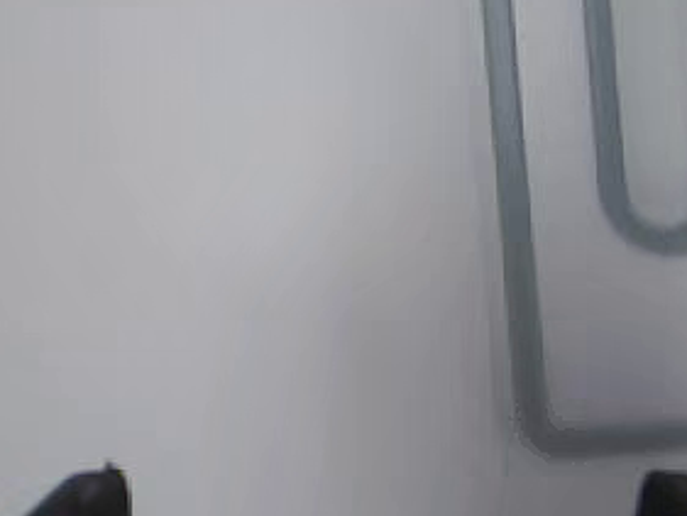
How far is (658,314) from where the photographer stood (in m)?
0.34

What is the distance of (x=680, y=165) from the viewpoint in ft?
1.10

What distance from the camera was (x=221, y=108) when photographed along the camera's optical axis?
0.34 metres

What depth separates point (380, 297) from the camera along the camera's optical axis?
345 millimetres

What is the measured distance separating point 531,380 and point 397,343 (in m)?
0.04

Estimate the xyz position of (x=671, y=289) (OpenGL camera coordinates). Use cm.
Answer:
(9.2, -0.9, -33.7)

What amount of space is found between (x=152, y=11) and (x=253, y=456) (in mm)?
131

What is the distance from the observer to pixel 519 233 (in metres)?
0.34

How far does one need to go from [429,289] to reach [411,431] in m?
0.04

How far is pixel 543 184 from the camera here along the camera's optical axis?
33.6cm

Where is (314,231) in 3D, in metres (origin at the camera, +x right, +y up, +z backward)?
(-0.008, 0.008, -0.344)

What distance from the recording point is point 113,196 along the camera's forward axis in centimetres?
34.6

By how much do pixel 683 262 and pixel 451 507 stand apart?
0.10m

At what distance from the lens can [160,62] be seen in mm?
343

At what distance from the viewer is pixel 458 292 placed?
0.34 m

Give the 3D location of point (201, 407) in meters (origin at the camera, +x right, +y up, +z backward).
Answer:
(-0.041, -0.043, -0.349)

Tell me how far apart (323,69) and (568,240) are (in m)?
0.09
